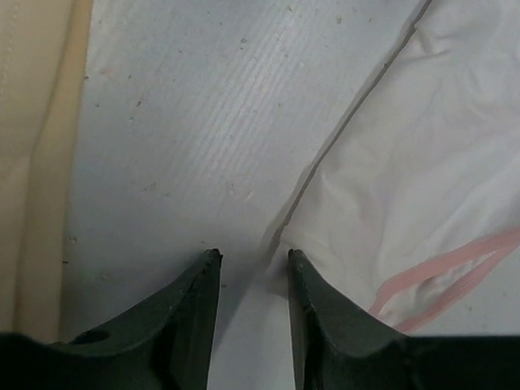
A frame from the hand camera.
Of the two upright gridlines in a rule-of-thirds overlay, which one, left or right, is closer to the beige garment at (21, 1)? Left
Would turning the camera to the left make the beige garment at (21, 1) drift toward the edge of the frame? No
